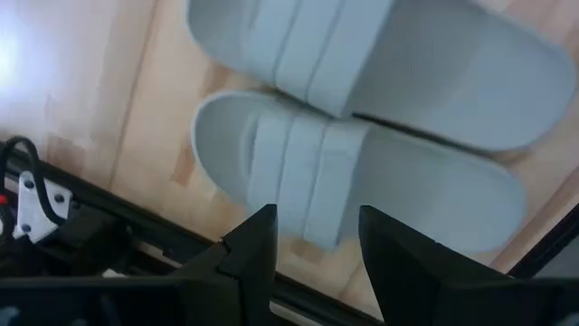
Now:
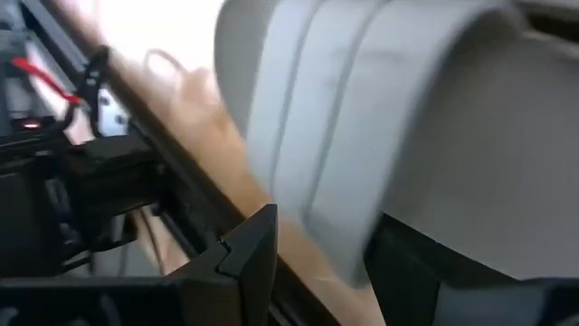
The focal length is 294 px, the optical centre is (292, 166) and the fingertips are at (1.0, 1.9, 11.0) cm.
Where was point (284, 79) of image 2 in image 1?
[277, 166]
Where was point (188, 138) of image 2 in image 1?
[141, 196]
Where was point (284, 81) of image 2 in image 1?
[277, 167]
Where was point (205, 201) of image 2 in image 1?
[182, 242]
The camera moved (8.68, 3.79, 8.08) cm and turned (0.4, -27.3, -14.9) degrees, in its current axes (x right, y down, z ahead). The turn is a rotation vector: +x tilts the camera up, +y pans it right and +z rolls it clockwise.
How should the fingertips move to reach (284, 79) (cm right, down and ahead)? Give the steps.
In image 1: (277, 166)
Lens distortion: small
With the camera's turn undone = (277, 166) rotated by (-0.4, 27.3, 14.9) degrees = (424, 184)
Parallax in x = 424 − 284 = 140 px
Pixels from centre = 424 − 292 = 132 px
Depth = (focal length × move right − pixels from centre × move ahead) ÷ parallax = (294 × 8.68 − 132 × 8.08) ÷ 140 = (2551.92 − 1066.56) ÷ 140 = 1485.36 ÷ 140 = 10.6 cm
Right of the camera = (x − centre x) × depth ÷ focal length = (284 − 292) × 10.6 ÷ 294 = -0.3 cm
Down from the camera = (y − centre y) × depth ÷ focal length = (79 − 166) × 10.6 ÷ 294 = -3.1 cm
From the fingertips = (right, down, depth) − fingertips = (-0.3, -3.1, 10.6) − (1.0, 1.9, 11.0) = (-1.3, -5.0, -0.4) cm
Between the fingers? no
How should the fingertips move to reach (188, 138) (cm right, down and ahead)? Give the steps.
In image 1: (141, 196)
Lens distortion: small
With the camera's turn undone = (141, 196) rotated by (-0.4, 27.3, 14.9) degrees = (289, 176)
Parallax in x = 289 − 188 = 101 px
Pixels from centre = 289 − 292 = -3 px
Depth = (focal length × move right − pixels from centre × move ahead) ÷ parallax = (294 × 8.68 − (-3) × 8.08) ÷ 101 = (2551.92 − (-24.24)) ÷ 101 = 2576.16 ÷ 101 = 25.5 cm
Right of the camera = (x − centre x) × depth ÷ focal length = (188 − 292) × 25.5 ÷ 294 = -9.0 cm
Down from the camera = (y − centre y) × depth ÷ focal length = (138 − 166) × 25.5 ÷ 294 = -2.4 cm
From the fingertips = (right, down, depth) − fingertips = (-9.0, -2.4, 25.5) − (1.0, 1.9, 11.0) = (-10.0, -4.3, 14.5) cm
Between the fingers? no
